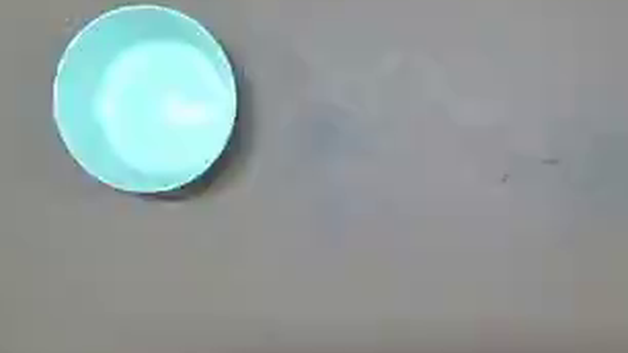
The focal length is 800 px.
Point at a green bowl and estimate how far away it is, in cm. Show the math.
Pixel: (146, 81)
Endpoints: (144, 7), (144, 191)
Apparent size = 191 - 7 = 184 px
Real size ≈ 11.9 cm
Depth = focal length * real size / apparent size = 800 * 11.9 / 184 = 51.7 cm
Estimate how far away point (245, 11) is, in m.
0.543
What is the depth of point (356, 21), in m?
0.542
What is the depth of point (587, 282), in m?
0.556
